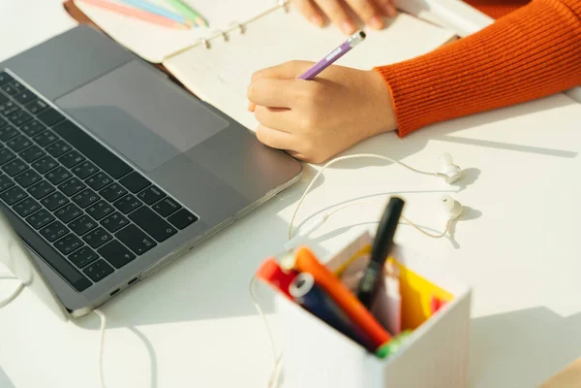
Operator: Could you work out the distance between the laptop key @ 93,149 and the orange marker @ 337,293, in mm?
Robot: 268 mm
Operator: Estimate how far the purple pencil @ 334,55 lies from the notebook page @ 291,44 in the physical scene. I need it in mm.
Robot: 140 mm
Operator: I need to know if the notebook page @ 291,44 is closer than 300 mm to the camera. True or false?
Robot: False
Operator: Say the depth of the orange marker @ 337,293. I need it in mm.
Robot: 549 mm
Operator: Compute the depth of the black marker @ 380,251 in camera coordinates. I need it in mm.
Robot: 568 mm
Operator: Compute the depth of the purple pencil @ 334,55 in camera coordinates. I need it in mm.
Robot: 695 mm
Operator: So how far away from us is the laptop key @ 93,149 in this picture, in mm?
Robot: 748 mm
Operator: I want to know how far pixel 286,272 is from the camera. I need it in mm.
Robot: 549 mm
